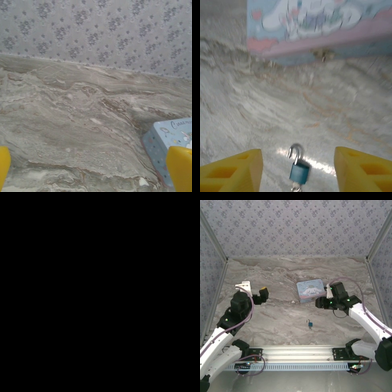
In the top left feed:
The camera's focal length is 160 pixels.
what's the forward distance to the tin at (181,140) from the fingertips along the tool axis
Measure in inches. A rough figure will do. 8in
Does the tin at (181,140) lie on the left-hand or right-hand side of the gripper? right
